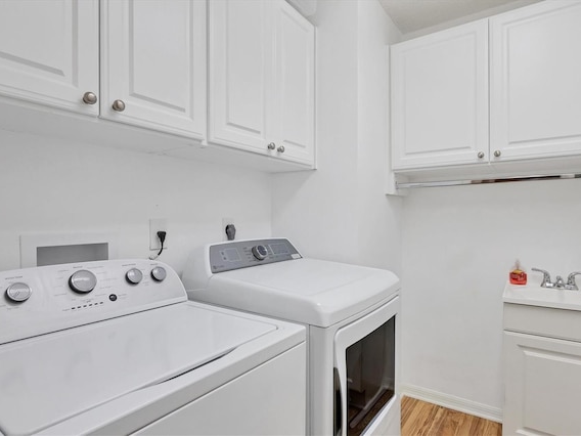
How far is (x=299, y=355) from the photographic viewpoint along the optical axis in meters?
1.03

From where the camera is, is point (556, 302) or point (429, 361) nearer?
point (556, 302)

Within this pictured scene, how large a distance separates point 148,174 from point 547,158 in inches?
75.2

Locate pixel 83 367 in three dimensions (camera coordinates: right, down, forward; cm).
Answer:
(-44, 32, 77)

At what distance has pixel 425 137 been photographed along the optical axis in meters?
2.07

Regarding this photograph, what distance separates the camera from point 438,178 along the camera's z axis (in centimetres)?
237

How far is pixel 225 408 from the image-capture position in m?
0.78

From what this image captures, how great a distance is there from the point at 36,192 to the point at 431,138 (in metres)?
1.91

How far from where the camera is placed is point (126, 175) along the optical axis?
1.42 m

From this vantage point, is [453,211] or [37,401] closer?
[37,401]

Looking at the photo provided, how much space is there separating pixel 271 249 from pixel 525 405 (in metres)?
1.54

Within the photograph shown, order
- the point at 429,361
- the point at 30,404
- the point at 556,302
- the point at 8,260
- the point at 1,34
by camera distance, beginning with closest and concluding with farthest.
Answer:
the point at 30,404 < the point at 1,34 < the point at 8,260 < the point at 556,302 < the point at 429,361

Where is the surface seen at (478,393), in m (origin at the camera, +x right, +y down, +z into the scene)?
(1.22, 1.14, 2.26)

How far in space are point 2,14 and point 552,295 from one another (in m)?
2.44

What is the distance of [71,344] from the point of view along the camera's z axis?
2.98 ft

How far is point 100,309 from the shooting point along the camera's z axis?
3.60 feet

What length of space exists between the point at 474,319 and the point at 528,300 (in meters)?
0.56

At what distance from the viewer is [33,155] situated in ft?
3.84

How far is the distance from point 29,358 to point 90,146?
0.77 meters

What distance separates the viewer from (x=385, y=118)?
7.14 ft

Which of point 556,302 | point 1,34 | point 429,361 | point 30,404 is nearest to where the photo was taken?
point 30,404

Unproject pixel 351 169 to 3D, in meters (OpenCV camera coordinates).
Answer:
(0.32, -0.26, 1.87)

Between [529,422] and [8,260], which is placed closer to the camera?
[8,260]
